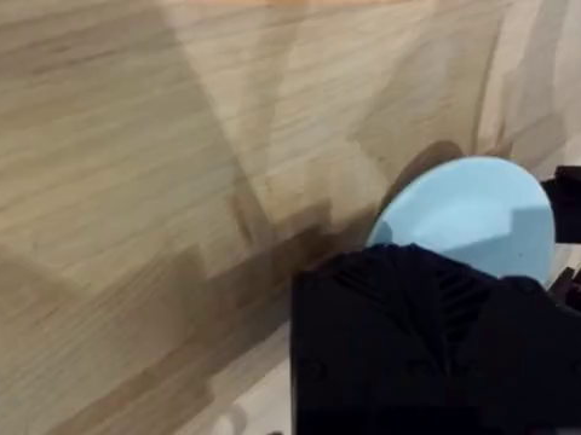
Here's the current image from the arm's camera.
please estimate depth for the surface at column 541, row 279 Approximately 23.1 centimeters
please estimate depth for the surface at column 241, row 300 Approximately 15.7 centimeters
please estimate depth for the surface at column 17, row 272 Approximately 9.9 centimeters
